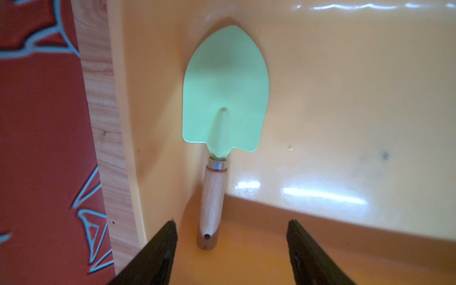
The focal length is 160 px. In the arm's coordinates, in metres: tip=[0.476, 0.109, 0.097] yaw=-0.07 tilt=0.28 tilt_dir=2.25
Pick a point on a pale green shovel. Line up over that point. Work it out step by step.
Pale green shovel: pixel (225, 80)
Spot straight below the gripper: (244, 171)
Error right in the picture ~ -0.015 m
Error up in the picture ~ 0.081 m
Picture right, in the arm's axes = (cos(yaw), sin(yaw)) = (cos(-0.07), sin(-0.07)) = (0.998, -0.070)
Picture up, in the arm's axes = (-sin(yaw), cos(yaw)) = (0.070, 0.998)
Move = error right * picture right + error up * picture up = -0.015 * (0.998, -0.070) + 0.081 * (0.070, 0.998) = (-0.009, 0.082) m
Target = tip + move = (0.476, 0.109) + (-0.009, 0.082) = (0.467, 0.191) m
Distance to move = sqrt((-0.009)**2 + 0.082**2) = 0.082 m
Already lined up (within 0.02 m)? 0.082 >= 0.02, so no
